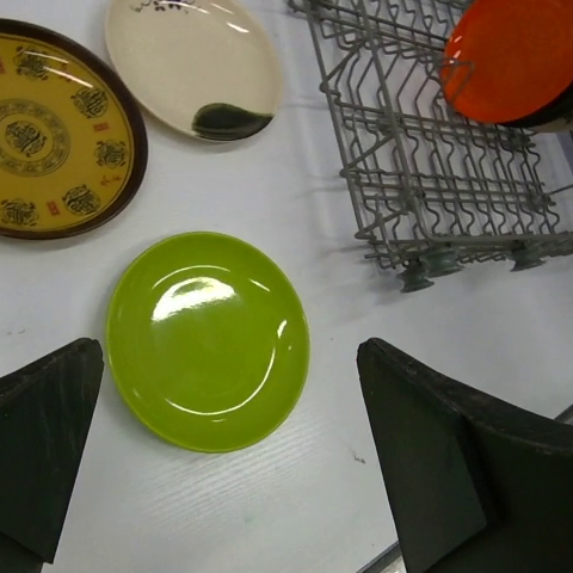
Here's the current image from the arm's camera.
**Question:** Align with the cream plate at (195, 60): left or right?
**Answer:** left

**Question:** Say whether the arm needs to shift left or right to align with the brown patterned plate at (12, 125).
**Answer:** left

**Question:** Report fingertip-to-green plate at (209, 327) range. [meters]
**Answer:** 0.177

**Question:** if the hand moves 0.73 m straight ahead, does it still fall short of the cream plate at (195, 60)
**Answer:** No.

